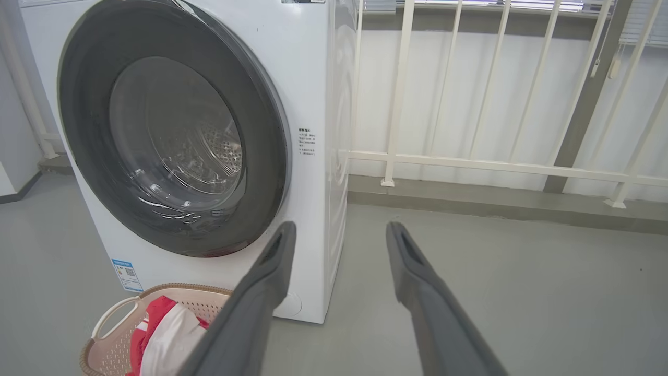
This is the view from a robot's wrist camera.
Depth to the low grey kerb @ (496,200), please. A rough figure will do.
Close to 4 ft.
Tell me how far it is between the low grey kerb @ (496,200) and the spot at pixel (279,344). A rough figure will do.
Close to 4 ft.
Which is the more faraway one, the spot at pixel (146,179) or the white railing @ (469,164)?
That would be the white railing @ (469,164).
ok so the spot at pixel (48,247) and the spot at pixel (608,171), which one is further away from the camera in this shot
It's the spot at pixel (608,171).
